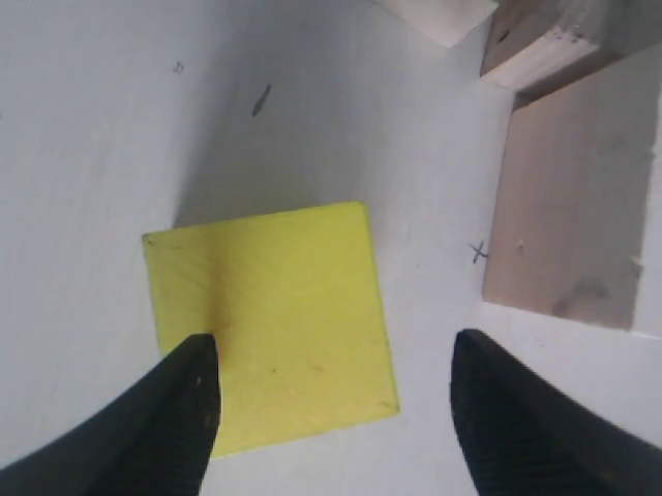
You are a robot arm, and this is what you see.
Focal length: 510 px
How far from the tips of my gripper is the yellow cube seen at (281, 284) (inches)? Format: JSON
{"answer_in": 1.1}
